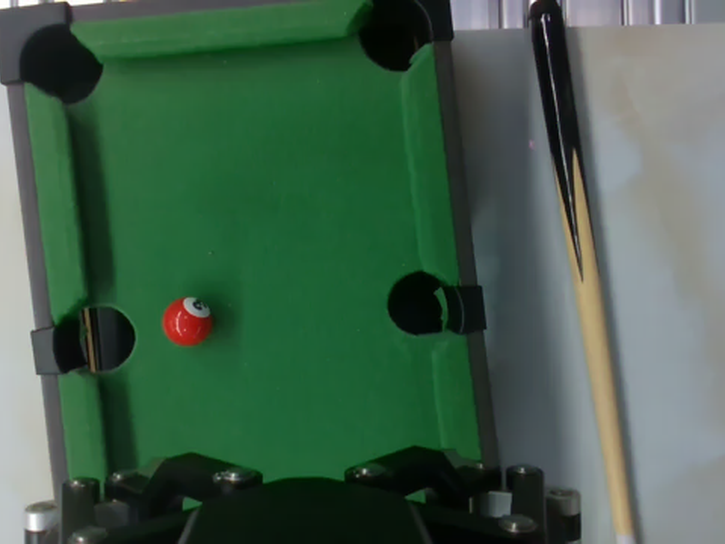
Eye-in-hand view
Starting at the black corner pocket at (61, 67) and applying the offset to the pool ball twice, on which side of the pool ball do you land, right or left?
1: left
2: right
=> 2
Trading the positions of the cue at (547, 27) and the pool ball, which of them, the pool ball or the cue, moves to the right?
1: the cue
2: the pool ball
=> 2
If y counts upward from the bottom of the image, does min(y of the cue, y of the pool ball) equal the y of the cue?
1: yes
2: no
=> 2
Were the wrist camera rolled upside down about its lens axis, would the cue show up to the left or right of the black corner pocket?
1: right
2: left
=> 2
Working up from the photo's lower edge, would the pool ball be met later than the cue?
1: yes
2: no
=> 2
